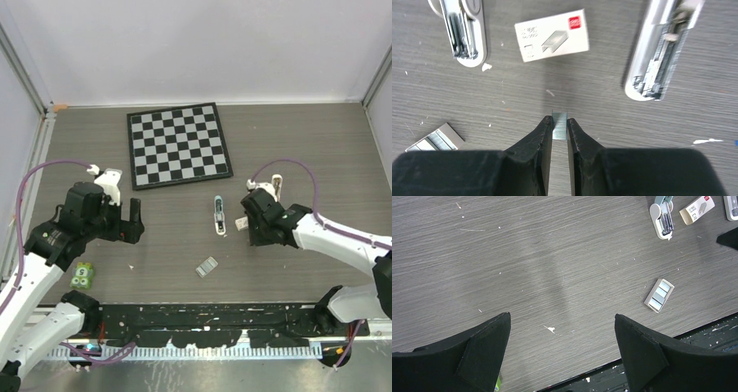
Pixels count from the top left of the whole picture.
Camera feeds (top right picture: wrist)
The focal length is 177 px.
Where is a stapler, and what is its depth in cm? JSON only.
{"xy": [653, 53], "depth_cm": 13.6}
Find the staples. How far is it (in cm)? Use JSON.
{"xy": [559, 116], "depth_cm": 14.6}
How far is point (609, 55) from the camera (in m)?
0.154
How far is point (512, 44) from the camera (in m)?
0.156
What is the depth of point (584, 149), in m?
0.080
